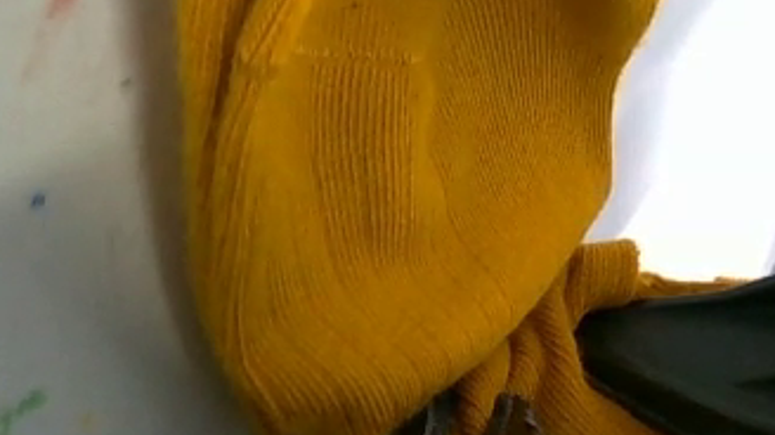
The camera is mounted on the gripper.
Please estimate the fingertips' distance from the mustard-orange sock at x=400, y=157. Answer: 0.051 m
